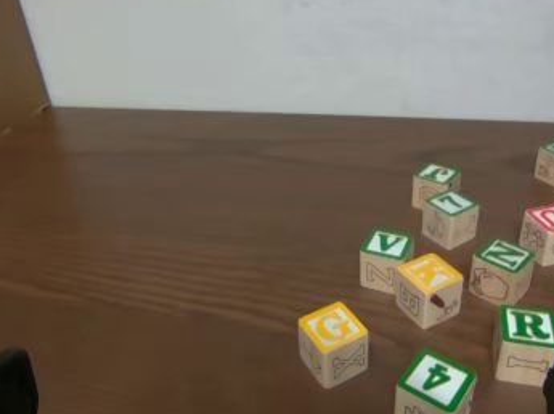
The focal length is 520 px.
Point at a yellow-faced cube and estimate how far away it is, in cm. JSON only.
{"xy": [431, 281], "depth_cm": 31.9}
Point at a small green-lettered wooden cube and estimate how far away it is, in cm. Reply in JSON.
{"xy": [527, 331], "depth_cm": 28.0}
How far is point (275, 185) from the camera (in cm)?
49.7
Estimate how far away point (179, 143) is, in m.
0.59
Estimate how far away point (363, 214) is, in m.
0.44
